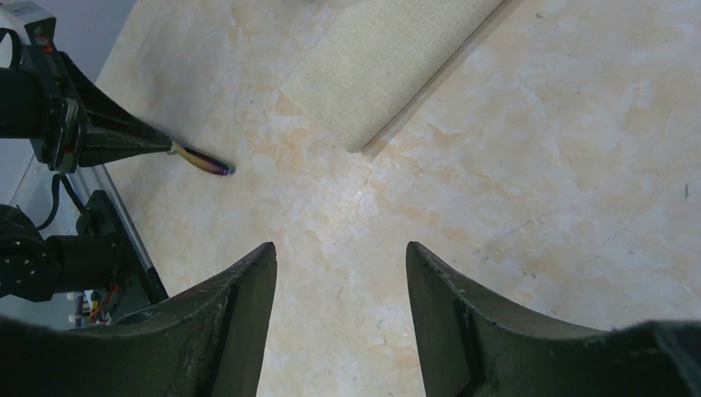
Less than 0.21 m between the lens and the point at (73, 82)?
no
Going by depth from the camera, is the point at (420, 340) the nearer one relative to the point at (178, 30)?
yes
How far does the point at (454, 289) sit from the point at (458, 85)?
roughly 0.186 m
The point at (201, 171): less than 0.8 m from camera?
yes
the depth at the point at (468, 98)?
roughly 0.239 m
Please determine how far apart the point at (178, 30) and the point at (73, 82) are.
roughly 0.142 m
How far does the point at (458, 85) lie from the point of view of this shot?
roughly 0.243 m
Using depth, how far is the point at (420, 340) from the point at (201, 171)?
roughly 0.318 m
